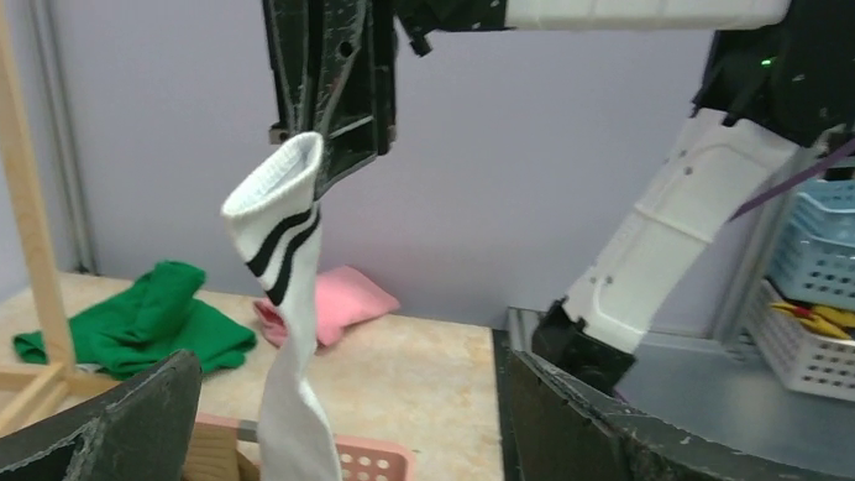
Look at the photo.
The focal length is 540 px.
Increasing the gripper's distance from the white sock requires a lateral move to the right.
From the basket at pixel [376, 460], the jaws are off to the left as seen in the photo.
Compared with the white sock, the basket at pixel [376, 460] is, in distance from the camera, farther.
